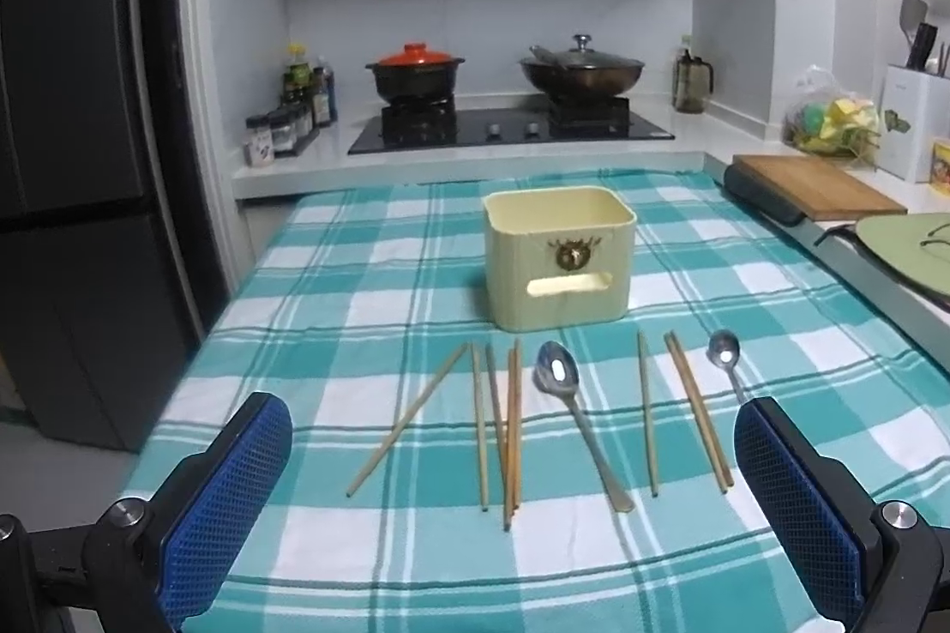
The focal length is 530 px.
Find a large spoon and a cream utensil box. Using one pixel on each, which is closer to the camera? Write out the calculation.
Large spoon: at (555, 369), depth ≈ 50.2 cm
Cream utensil box: at (559, 249), depth ≈ 56.1 cm
Depths: 50.2 < 56.1
Answer: large spoon
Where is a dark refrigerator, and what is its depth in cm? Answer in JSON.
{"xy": [111, 341], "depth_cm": 107.5}
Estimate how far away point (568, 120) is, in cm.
131.3
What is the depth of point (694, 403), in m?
0.472
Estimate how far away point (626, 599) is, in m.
0.291
